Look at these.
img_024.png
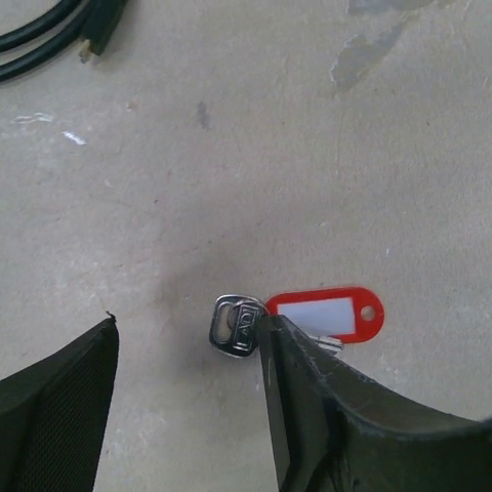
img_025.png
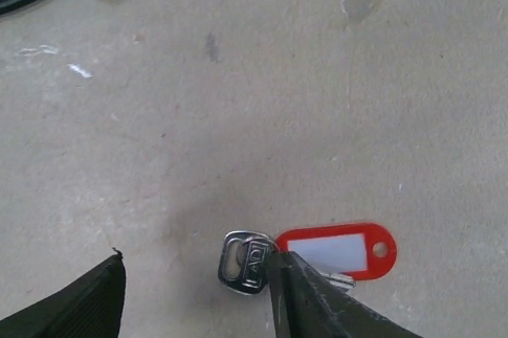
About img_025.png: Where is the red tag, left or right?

Right

